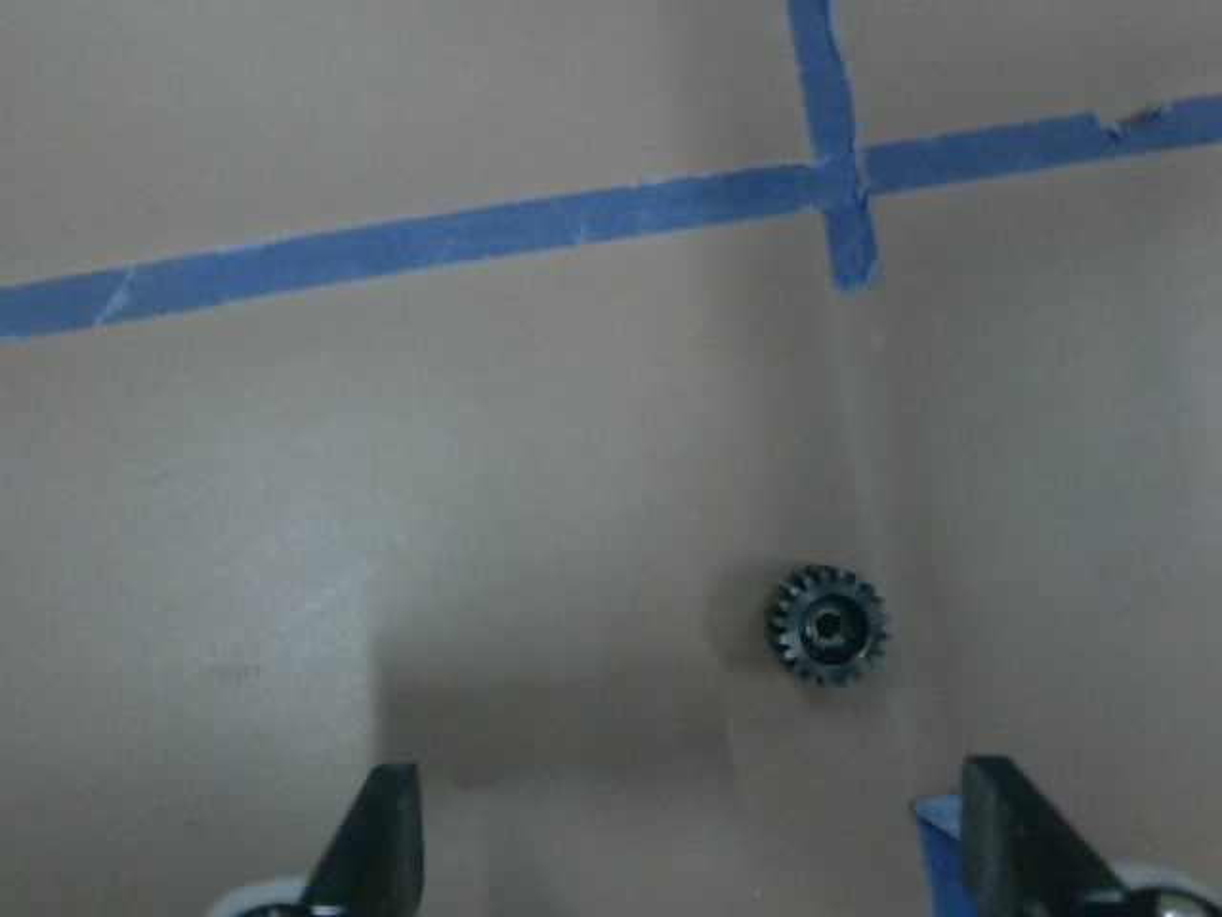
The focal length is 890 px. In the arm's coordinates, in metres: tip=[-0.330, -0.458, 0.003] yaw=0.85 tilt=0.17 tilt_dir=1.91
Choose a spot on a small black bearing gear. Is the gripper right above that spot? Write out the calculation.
Small black bearing gear: pixel (825, 621)
Spot straight below the gripper: (675, 759)
Gap right in the image ≈ 0.029 m
Gap up in the image ≈ 0.027 m
Image right, in the arm's axes = (cos(yaw), sin(yaw)) = (cos(0.85), sin(0.85)) = (0.660, 0.751)
Image up, in the arm's axes = (-sin(yaw), cos(yaw)) = (-0.751, 0.660)
Move = gap right · image right + gap up · image up = 0.029 · (0.660, 0.751) + 0.027 · (-0.751, 0.660) = (-0.001, 0.040) m
Target = tip + move = (-0.330, -0.458) + (-0.001, 0.040) = (-0.331, -0.418) m
Length of the move = √((-0.001)² + 0.040²) = 0.040 m
Lined up (within 0.02 m)? 0.040 ≥ 0.02, so no
